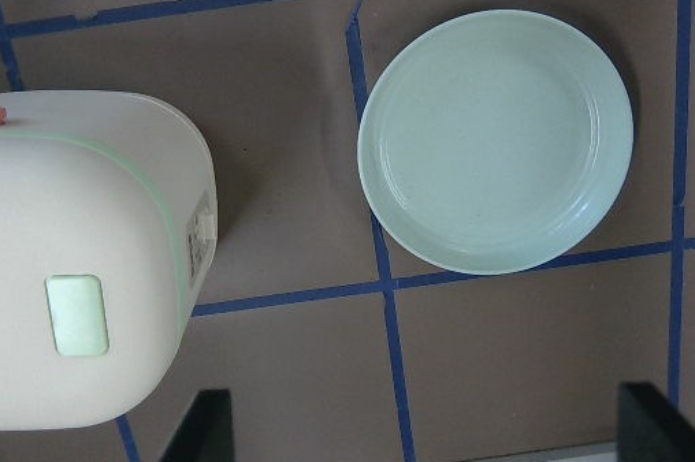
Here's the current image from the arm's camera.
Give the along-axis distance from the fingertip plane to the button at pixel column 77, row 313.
5.8 inches
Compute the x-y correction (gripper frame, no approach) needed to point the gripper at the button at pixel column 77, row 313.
Left 6.2 inches and down 1.0 inches
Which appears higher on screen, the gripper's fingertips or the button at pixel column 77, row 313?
The button at pixel column 77, row 313
